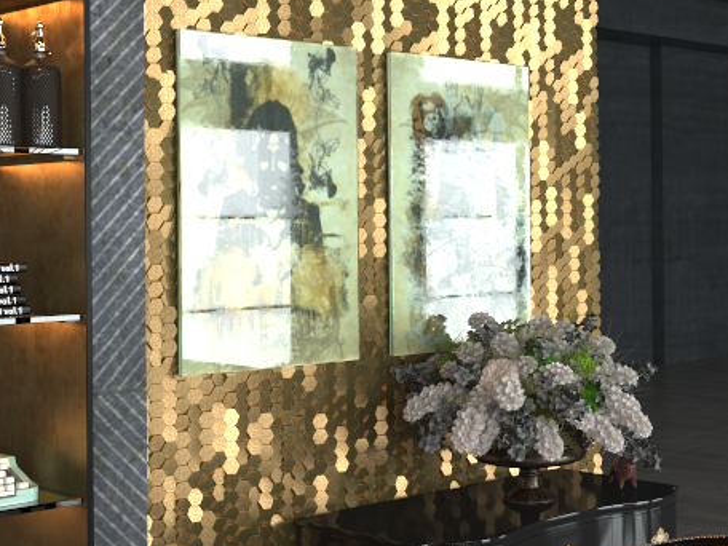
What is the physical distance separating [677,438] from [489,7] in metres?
6.42

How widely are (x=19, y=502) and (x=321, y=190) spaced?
4.85 feet

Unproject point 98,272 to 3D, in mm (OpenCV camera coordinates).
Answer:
(-724, -5, 3997)

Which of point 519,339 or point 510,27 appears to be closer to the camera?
point 519,339

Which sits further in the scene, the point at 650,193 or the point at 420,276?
the point at 650,193

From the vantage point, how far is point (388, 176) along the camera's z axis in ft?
16.4

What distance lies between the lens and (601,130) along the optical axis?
16.1 m

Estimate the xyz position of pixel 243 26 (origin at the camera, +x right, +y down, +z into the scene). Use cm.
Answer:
(-39, -80, 461)

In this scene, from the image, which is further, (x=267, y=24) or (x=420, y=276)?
(x=420, y=276)

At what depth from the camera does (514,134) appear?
539cm

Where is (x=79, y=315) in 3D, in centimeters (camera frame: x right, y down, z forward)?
(-76, 11, 392)

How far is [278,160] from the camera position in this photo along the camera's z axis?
15.3 feet

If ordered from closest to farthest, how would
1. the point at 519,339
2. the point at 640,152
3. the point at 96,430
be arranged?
the point at 96,430 → the point at 519,339 → the point at 640,152

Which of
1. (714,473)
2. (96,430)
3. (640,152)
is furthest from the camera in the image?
(640,152)

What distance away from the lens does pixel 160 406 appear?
14.6 ft

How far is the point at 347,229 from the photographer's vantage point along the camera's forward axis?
4.86 m

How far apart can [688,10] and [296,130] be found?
12.3 meters

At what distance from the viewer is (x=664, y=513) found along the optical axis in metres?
4.93

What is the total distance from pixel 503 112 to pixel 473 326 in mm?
880

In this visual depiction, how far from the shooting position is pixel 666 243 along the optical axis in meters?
16.7

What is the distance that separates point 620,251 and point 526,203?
1118 cm

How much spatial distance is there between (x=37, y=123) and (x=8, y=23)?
484mm

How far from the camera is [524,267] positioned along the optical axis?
544 centimetres
